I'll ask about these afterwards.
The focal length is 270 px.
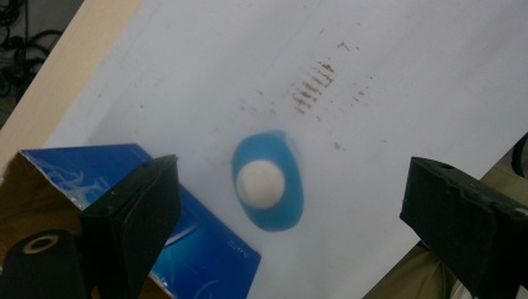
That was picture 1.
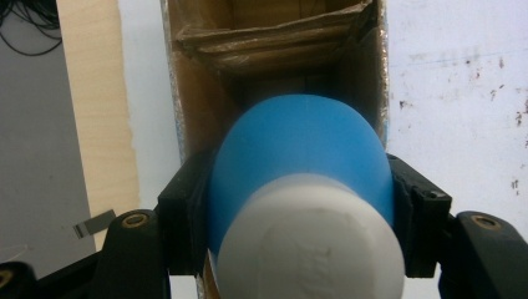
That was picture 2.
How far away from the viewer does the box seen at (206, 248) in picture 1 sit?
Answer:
Approximately 30.7 centimeters
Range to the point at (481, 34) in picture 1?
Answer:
Approximately 32.8 centimeters
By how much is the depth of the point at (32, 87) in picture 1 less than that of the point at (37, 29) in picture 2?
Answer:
59.5 centimeters
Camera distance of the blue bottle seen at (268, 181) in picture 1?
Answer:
Approximately 17.9 centimeters
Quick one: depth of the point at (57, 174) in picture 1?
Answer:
Approximately 23.8 centimeters
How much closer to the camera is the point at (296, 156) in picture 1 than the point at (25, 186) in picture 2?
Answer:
72.0 centimeters
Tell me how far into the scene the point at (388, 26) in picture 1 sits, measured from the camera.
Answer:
Approximately 34.1 centimeters
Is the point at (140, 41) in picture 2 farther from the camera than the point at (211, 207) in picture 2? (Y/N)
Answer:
Y
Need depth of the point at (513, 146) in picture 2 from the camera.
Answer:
Approximately 27.8 centimeters
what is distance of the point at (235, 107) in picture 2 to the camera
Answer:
Approximately 24.5 centimeters
